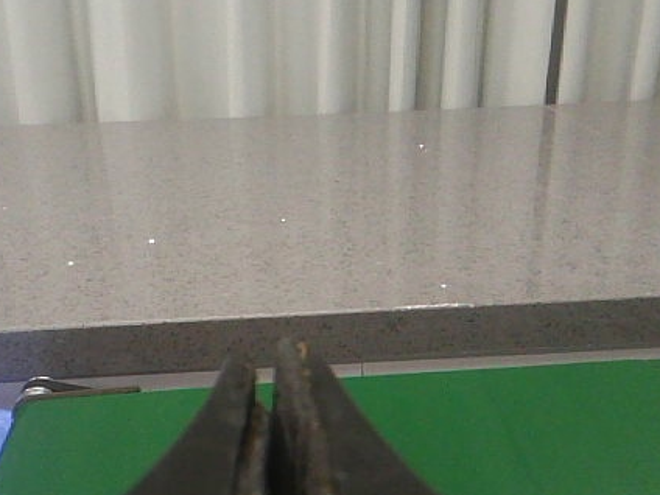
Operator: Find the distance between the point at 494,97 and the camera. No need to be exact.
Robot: ~48 in.
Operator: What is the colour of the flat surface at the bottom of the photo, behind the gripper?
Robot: The flat surface is green.
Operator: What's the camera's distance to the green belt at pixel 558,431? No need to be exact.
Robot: ~18 in.
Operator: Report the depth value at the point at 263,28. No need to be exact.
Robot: ~44 in.
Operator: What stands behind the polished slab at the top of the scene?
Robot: A pale, vertically ridged or pleated surface stands behind the slab.
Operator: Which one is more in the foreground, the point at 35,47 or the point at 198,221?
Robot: The point at 198,221.
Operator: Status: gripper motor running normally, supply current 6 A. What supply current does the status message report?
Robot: The status message reports a supply current of 6 A.
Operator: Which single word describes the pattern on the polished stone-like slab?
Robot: Speckled
